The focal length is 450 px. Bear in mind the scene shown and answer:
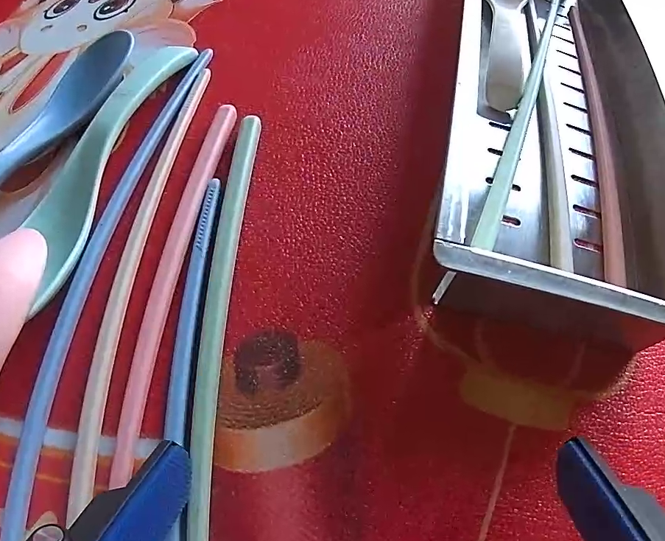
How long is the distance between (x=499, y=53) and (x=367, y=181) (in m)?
0.090

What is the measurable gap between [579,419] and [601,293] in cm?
5.1

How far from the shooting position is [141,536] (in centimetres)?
8.1

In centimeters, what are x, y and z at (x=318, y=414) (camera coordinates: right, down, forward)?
(-0.4, 4.2, 12.7)

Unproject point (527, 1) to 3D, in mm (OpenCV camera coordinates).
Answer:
(116, -172, 229)

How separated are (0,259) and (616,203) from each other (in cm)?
22.8

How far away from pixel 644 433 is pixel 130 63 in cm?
27.5

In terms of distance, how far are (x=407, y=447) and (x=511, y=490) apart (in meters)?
0.035

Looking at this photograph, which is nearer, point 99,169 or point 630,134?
point 99,169

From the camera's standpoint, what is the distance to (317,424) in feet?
0.413

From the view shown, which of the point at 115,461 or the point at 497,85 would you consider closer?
the point at 115,461

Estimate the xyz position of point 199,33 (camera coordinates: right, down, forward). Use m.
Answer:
(-0.070, -0.123, 0.205)

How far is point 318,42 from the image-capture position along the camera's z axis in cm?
20.1

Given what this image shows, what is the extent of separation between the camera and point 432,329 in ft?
0.457

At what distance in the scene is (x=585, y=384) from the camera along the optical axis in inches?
5.16

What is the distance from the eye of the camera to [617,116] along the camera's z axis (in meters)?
0.183

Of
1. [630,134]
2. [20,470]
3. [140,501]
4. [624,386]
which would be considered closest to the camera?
[140,501]

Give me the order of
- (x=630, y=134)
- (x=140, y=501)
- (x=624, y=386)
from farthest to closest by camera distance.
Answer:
(x=630, y=134) → (x=624, y=386) → (x=140, y=501)

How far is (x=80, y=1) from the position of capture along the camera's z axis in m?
0.233

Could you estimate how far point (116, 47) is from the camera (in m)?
0.171

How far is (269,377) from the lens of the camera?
0.432ft

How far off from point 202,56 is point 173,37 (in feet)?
0.113

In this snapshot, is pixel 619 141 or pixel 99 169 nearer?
pixel 99 169
